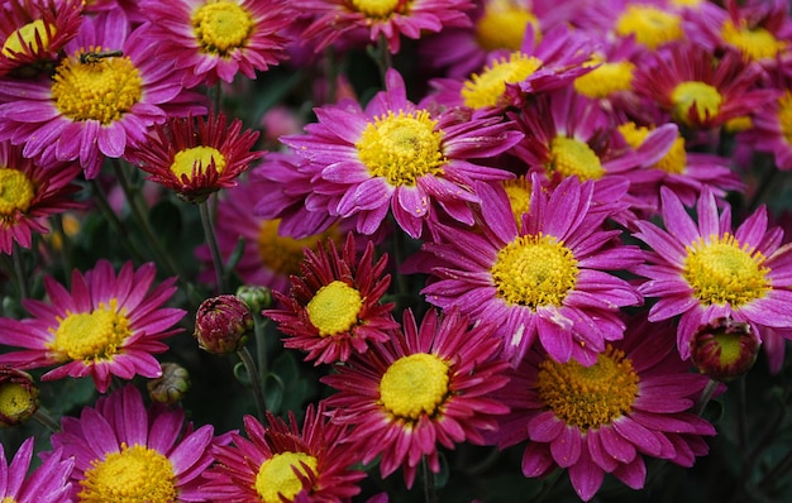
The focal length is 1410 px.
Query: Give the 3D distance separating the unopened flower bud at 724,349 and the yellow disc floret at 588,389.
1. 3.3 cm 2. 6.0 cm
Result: 1
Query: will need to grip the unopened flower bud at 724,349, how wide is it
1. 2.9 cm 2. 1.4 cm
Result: 2
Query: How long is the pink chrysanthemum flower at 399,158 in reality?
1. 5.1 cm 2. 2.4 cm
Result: 1
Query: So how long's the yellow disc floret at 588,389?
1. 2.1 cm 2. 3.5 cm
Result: 1
